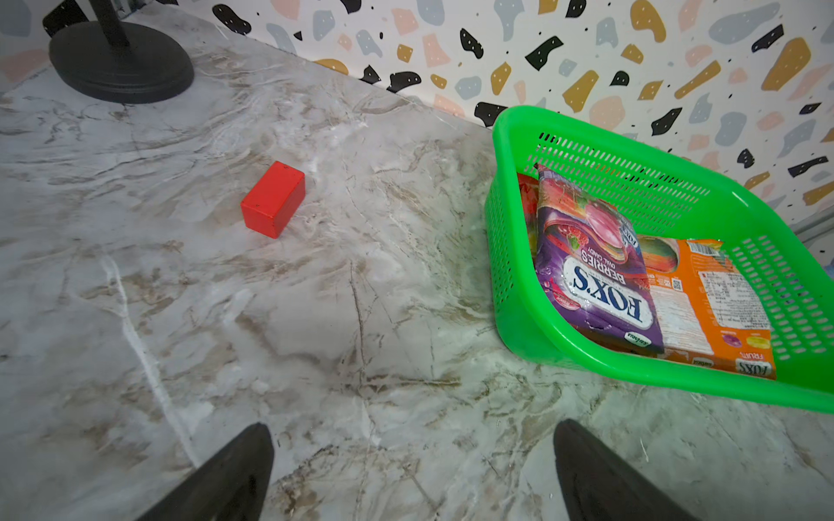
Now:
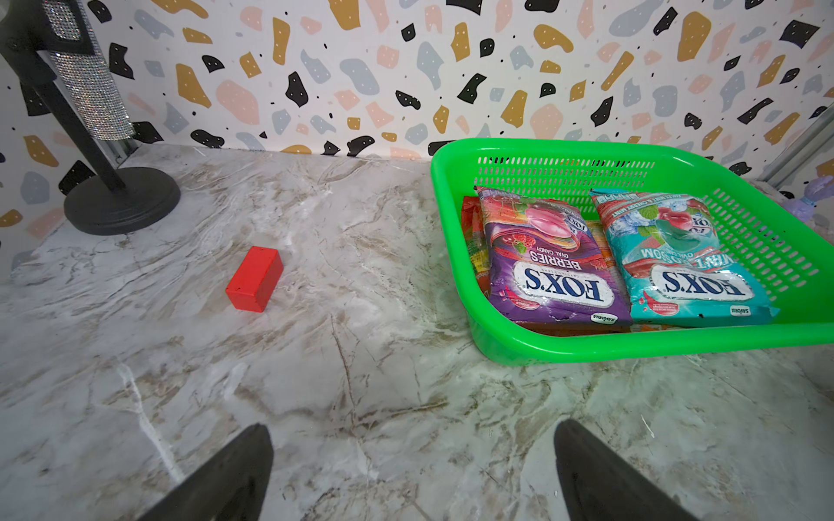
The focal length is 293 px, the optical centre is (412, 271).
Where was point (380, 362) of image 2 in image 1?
[397, 325]
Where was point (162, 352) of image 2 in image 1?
[156, 255]
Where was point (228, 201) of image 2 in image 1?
[250, 101]
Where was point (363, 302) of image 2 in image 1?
[386, 256]
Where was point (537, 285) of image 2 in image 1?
[584, 287]
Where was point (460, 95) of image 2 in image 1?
[529, 56]
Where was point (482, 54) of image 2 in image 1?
[569, 14]
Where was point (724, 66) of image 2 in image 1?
[801, 109]
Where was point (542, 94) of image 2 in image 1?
[613, 82]
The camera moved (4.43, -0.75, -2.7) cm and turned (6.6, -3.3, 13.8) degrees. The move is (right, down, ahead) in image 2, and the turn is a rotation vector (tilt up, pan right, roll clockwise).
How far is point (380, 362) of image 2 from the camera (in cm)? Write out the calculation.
In image 1: (397, 325)
Lens distortion: small
With the camera's turn undone = (397, 325) rotated by (-6.6, 3.3, -13.8) degrees = (431, 361)
Shift in x = 431 − 380 = 51 px
Pixels from centre = 431 − 412 = 19 px
Depth = (focal length × move right − pixels from centre × move ahead) / shift = (293 × 4.43 − 19 × (-2.7)) / 51 = (1297.99 − (-51.3)) / 51 = 1349.29 / 51 = 26.5 cm
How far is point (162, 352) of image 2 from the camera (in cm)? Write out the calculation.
In image 1: (156, 255)
Lens distortion: small
With the camera's turn undone = (156, 255) rotated by (-6.6, 3.3, -13.8) degrees = (189, 346)
Shift in x = 189 − 162 = 27 px
Pixels from centre = 189 − 412 = -223 px
Depth = (focal length × move right − pixels from centre × move ahead) / shift = (293 × 4.43 − (-223) × (-2.7)) / 27 = (1297.99 − 602.1) / 27 = 695.89 / 27 = 25.8 cm
